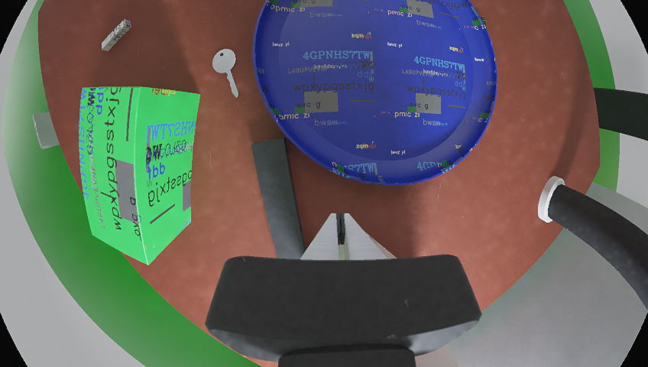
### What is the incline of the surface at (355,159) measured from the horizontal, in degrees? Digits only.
29

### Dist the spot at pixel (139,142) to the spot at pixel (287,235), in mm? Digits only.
172

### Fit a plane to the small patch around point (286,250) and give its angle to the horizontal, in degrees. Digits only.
0

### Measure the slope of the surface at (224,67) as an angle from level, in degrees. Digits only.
1

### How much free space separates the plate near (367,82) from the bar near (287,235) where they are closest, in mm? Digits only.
8

